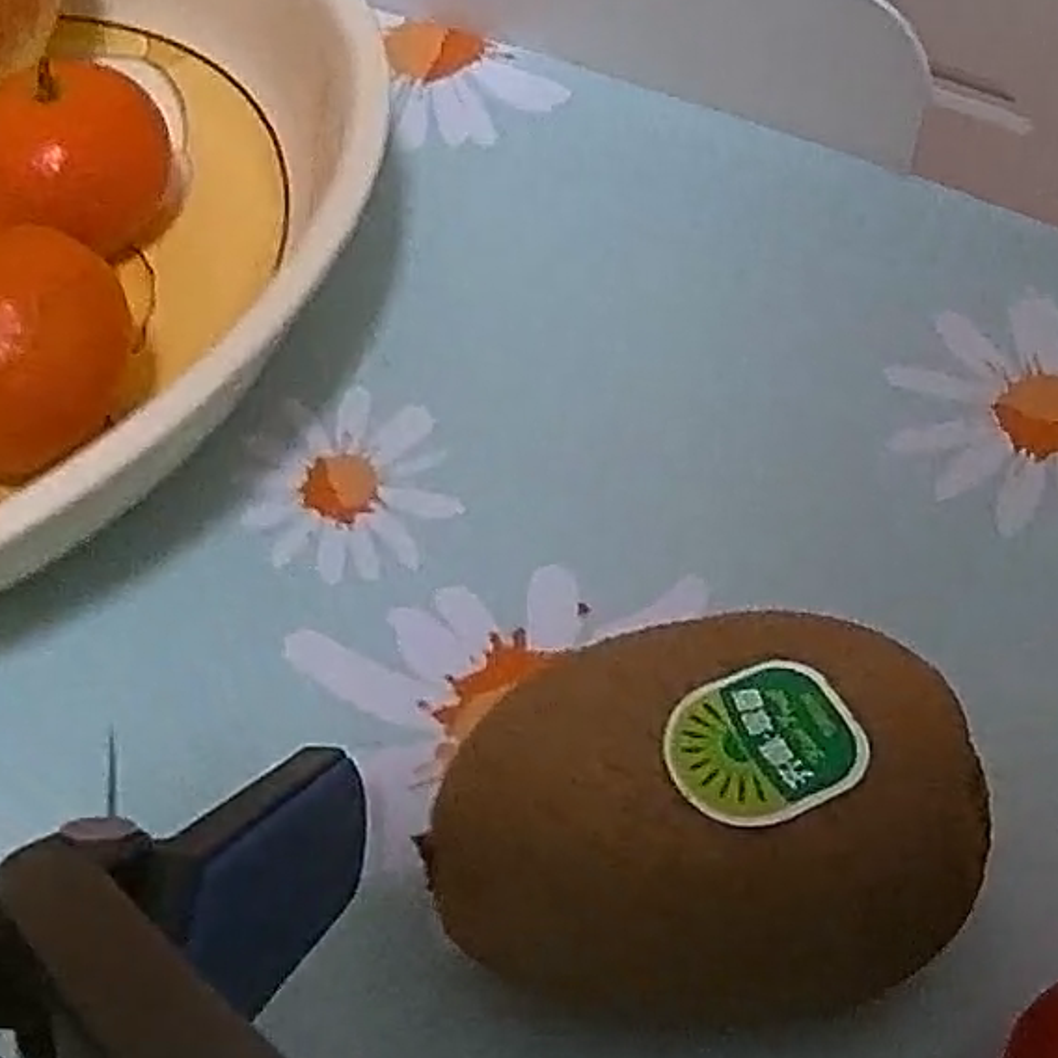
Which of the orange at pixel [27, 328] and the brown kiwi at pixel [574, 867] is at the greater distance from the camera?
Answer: the orange
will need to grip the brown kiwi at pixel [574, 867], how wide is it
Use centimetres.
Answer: approximately 6.1 centimetres
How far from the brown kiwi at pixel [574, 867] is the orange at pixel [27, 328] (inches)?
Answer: approximately 4.3 inches
